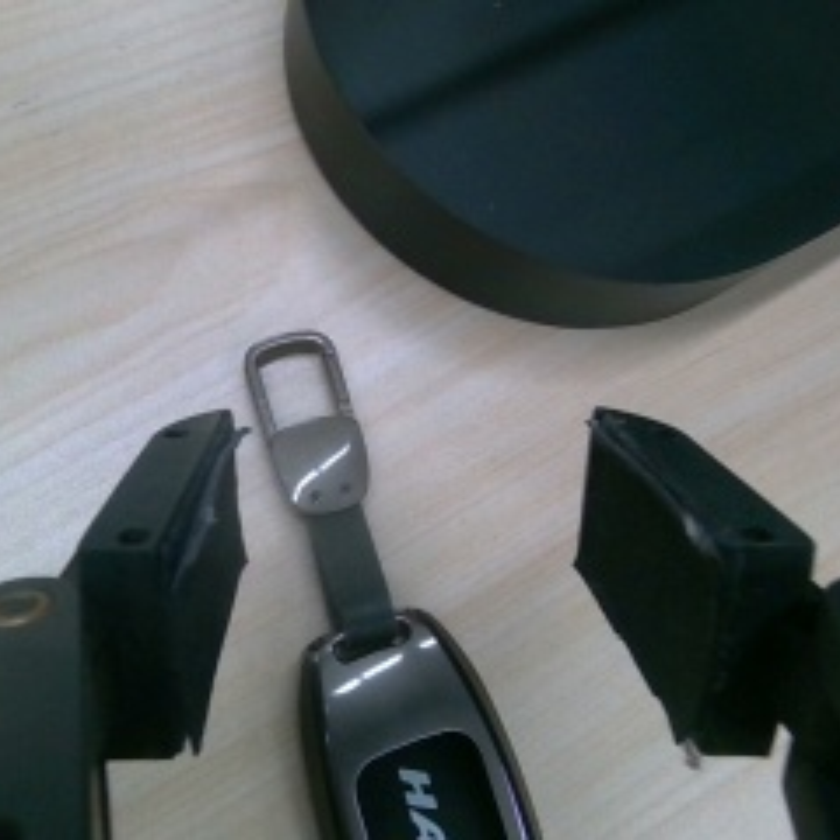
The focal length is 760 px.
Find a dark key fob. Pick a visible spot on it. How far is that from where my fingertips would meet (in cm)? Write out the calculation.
Where the fingertips would meet: pixel (404, 470), depth ~ 11.4 cm
Dark key fob: pixel (414, 775), depth ~ 14.0 cm
Ahead = object depth - fingertip depth = 14.0 - 11.4 = 2.6 cm
Right of the fingertips ~ 0.4 cm
Down from the fingertips ~ 5.8 cm
Total distance = sqrt(ahead**2 + right**2 + down**2) = sqrt(2.6**2 + 0.4**2 + 5.8**2) = 6.4 cm
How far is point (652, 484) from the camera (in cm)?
8.4
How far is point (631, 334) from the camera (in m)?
0.19
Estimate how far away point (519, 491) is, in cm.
17.9
